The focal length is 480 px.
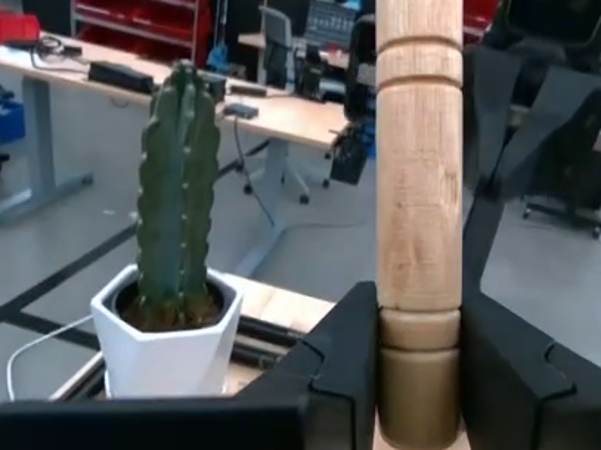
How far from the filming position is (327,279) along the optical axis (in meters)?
2.376

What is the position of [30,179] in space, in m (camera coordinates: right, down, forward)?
(-1.505, -0.259, 2.937)

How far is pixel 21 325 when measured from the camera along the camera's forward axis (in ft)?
6.184

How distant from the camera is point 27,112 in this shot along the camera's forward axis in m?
2.536

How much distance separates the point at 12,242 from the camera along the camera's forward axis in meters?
2.352

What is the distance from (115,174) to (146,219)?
2916 millimetres

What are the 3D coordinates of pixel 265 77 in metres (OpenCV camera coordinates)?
(-0.210, -0.928, 3.065)

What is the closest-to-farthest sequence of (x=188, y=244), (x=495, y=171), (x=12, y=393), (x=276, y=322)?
(x=495, y=171)
(x=188, y=244)
(x=276, y=322)
(x=12, y=393)

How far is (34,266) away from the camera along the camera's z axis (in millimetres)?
2212

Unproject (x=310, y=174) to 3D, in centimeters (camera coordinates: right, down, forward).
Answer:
(8.8, -36.4, 349.6)

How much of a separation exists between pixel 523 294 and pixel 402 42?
281.0 centimetres

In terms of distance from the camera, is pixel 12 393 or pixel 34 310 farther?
pixel 34 310

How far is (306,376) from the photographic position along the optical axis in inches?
2.57

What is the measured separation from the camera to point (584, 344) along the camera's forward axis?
2217 millimetres

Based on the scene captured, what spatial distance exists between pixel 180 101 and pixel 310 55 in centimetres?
214.7

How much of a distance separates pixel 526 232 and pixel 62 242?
9.708 feet

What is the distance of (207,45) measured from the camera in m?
4.627

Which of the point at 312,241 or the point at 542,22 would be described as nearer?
the point at 542,22

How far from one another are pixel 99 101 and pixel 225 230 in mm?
2508

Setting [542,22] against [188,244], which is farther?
[188,244]

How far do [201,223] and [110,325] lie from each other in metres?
0.126

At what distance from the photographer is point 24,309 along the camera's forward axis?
6.436 ft

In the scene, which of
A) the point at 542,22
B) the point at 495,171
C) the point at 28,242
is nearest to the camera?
the point at 495,171
